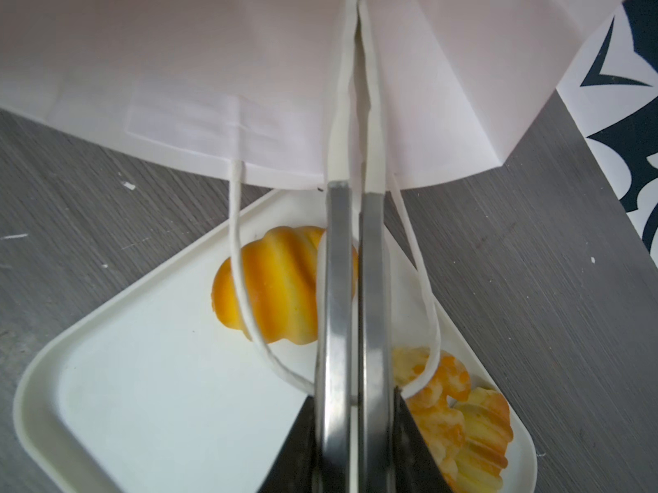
The approach-axis offset between the TCP and the white rectangular tray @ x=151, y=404 is 0.04 meters.
In the photo, the white rectangular tray is found to the left of the gripper.
